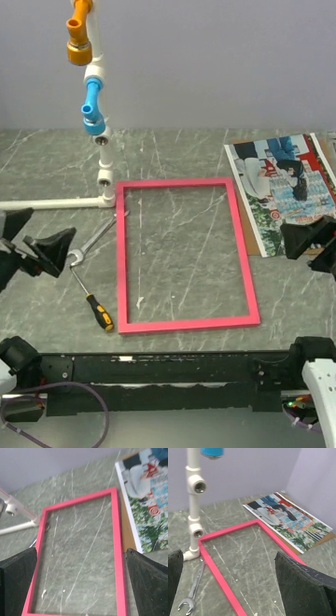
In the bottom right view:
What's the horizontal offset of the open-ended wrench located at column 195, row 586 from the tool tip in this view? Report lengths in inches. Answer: About 4.9 inches to the left, I think.
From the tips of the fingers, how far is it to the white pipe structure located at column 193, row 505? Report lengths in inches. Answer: Around 12.0 inches to the white pipe structure located at column 193, row 505.
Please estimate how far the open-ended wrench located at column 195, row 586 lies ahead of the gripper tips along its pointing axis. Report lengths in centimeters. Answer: 10.4 centimeters forward.
